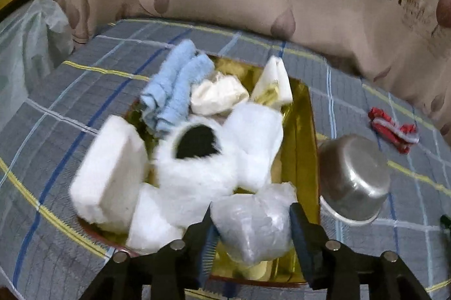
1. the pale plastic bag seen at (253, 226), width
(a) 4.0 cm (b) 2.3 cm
(a) 4.0 cm
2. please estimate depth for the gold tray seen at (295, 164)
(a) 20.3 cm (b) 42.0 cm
(a) 20.3 cm
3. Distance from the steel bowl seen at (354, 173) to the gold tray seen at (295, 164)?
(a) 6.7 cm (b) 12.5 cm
(a) 6.7 cm
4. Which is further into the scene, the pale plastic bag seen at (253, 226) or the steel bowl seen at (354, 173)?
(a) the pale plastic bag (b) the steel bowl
(b) the steel bowl
